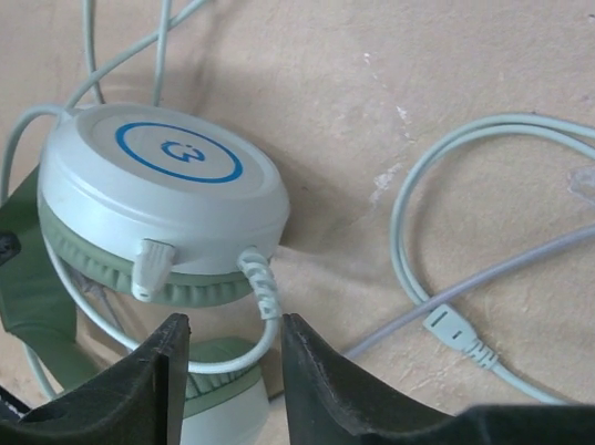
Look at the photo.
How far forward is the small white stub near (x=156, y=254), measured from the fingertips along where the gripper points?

1.0 in ahead.

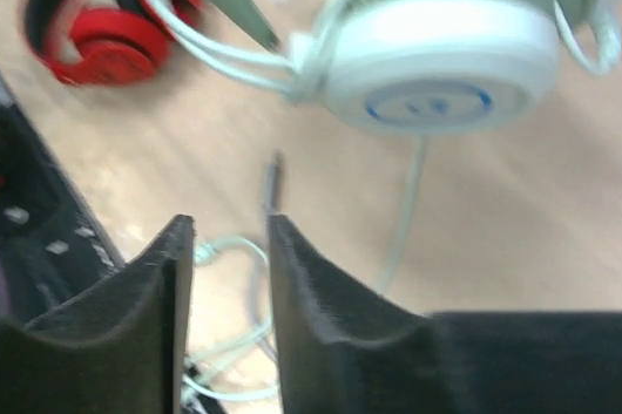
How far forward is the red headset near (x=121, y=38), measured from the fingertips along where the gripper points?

10.0 in ahead.

